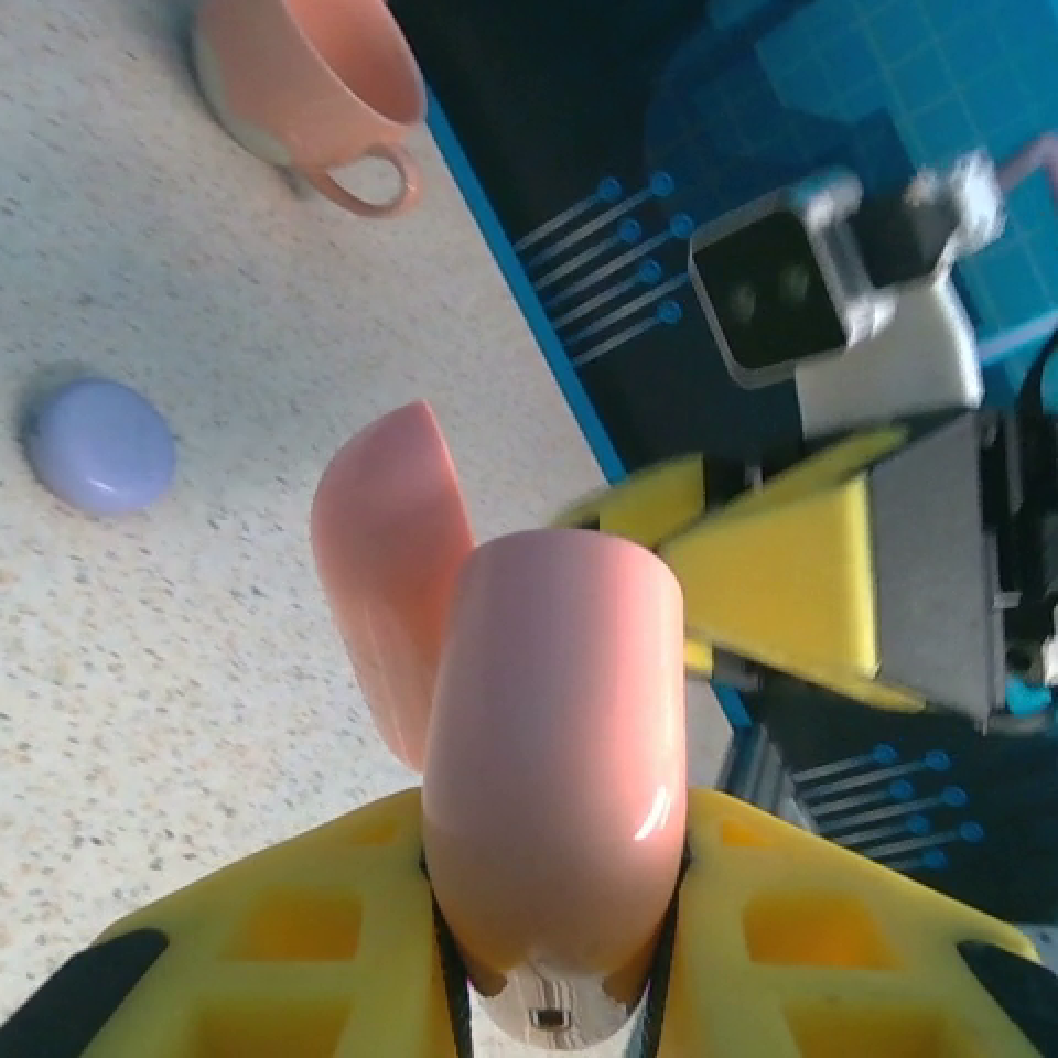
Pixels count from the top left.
Tell me if the smooth outer shell @ x=554, y=765 would slide into a 8 mm opening without touching the sides. (yes/no) Answer: No.
How long is the smooth outer shell @ x=554, y=765, as best you can tell? Answer: around 34 mm
If I'm looking through this camera, how far away is the smooth outer shell @ x=554, y=765? Answer: Looks like 60 mm.
